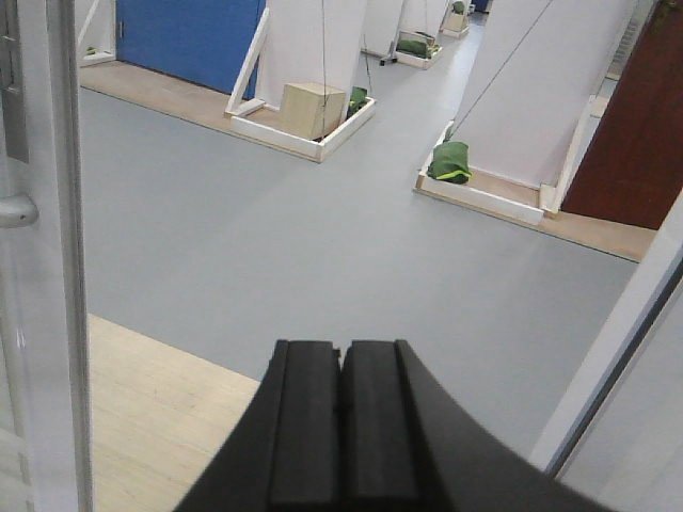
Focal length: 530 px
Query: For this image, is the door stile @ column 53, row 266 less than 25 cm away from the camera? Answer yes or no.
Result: No
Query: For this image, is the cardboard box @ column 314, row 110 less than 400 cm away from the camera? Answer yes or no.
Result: Yes
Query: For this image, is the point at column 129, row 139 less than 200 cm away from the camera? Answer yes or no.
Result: No
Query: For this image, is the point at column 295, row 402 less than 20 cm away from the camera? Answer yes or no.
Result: Yes
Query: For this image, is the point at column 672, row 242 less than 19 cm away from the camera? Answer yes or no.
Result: No
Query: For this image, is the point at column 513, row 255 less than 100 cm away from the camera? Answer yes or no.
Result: No
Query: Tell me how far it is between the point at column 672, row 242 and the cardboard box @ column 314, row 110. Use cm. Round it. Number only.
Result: 243
